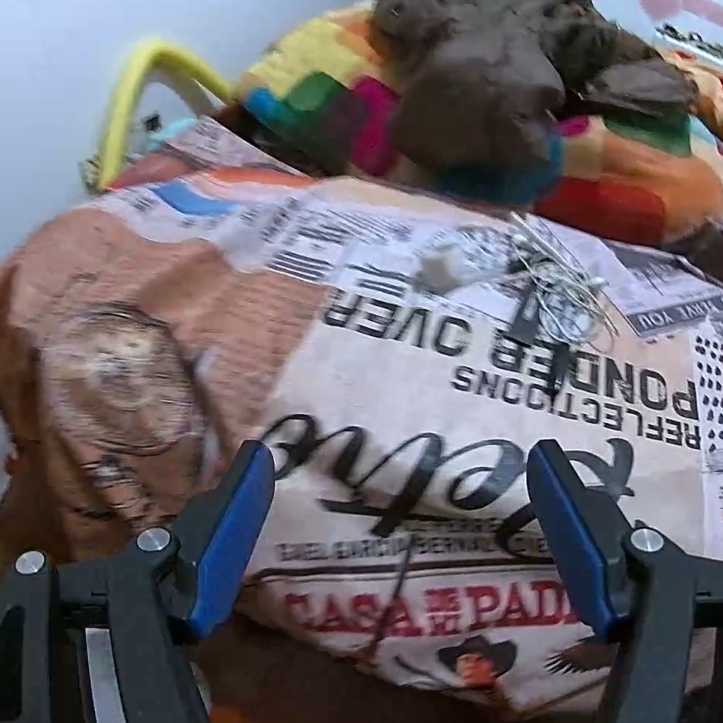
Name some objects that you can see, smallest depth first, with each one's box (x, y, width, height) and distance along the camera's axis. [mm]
1. white cable: [510, 213, 107, 140]; 391 mm
2. yellow foam tube: [97, 37, 136, 153]; 952 mm

